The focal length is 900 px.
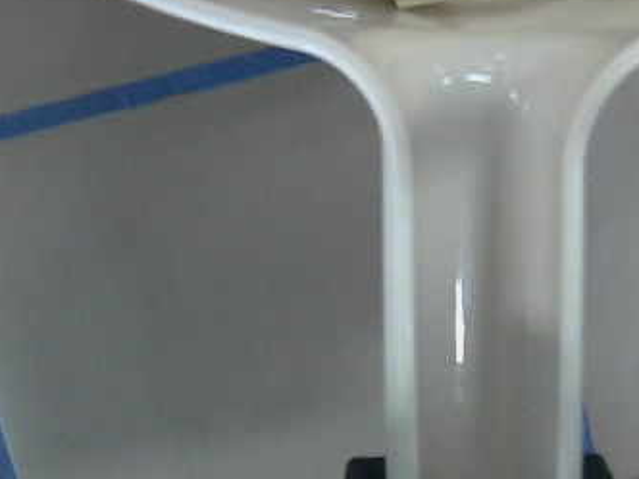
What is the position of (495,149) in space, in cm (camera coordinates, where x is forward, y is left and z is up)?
(15.2, -3.0, 1.5)

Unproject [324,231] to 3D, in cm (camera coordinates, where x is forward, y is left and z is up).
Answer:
(38.4, -0.2, 0.3)

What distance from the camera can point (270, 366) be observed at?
15.40 inches

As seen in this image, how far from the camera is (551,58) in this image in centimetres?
15.1

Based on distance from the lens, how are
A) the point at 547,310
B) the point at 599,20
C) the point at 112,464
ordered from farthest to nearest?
the point at 112,464 > the point at 599,20 > the point at 547,310

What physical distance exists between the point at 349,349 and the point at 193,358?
0.222 feet

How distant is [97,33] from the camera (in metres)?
0.385

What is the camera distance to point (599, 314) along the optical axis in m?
0.377

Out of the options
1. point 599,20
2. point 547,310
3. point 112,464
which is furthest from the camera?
point 112,464

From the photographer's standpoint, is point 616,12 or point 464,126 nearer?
point 464,126

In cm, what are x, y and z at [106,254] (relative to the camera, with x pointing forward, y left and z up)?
(39.4, 9.0, -0.7)

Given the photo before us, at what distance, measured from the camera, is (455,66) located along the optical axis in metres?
0.155

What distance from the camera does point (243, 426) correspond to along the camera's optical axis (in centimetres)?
39.5

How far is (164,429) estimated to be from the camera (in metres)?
0.399

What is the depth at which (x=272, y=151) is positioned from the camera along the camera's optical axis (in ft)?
1.257

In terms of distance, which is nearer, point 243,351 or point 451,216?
point 451,216

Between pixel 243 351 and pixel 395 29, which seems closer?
pixel 395 29

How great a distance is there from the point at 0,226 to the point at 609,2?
0.947 feet

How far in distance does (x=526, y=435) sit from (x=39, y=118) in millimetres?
297

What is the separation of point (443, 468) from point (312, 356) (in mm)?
243

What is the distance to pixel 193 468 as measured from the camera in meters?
0.399

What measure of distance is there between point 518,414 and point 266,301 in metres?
0.248

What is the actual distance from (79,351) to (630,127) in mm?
253
